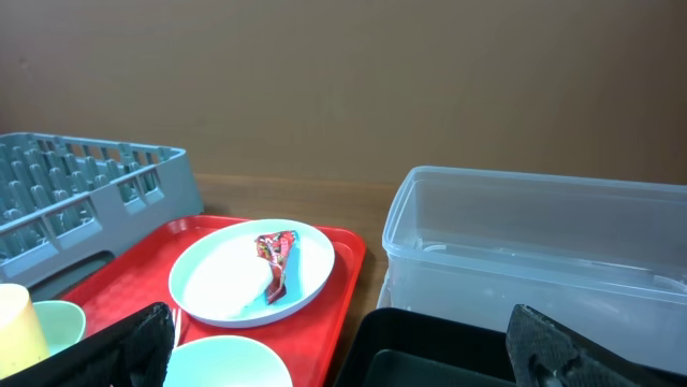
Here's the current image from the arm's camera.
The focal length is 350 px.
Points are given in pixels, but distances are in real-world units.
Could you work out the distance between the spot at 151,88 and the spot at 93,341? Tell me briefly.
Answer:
71.3cm or so.
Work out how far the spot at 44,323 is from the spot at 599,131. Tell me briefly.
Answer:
About 71.9cm.
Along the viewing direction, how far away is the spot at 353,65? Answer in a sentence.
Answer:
The camera is 56.0cm from the spot at 353,65.
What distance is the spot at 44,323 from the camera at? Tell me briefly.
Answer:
Around 30.9cm.
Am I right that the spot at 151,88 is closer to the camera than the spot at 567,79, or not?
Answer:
no
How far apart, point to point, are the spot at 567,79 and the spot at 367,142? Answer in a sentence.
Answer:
I'd say 31.2cm.
